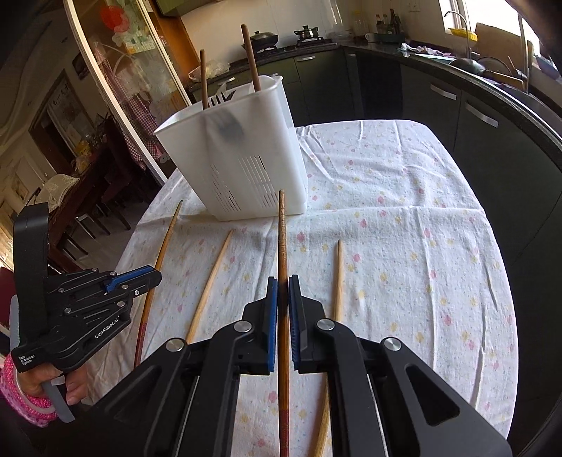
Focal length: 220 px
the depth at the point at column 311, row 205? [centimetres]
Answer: 27.7 cm
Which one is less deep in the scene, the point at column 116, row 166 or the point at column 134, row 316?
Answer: The point at column 134, row 316
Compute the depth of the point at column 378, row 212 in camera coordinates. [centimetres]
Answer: 23.0 cm
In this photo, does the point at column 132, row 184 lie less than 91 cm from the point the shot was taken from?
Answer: No
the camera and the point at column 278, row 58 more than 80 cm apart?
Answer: Yes
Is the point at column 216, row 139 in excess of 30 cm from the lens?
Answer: No
